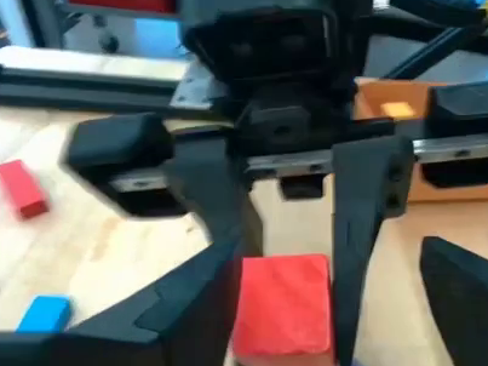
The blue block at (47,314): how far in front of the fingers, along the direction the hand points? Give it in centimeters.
12.7 cm
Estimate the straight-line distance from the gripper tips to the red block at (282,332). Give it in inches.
0.9 in
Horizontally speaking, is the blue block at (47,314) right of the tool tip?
no
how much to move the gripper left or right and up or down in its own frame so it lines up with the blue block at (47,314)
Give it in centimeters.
18.2 cm to the left, then 11.6 cm down
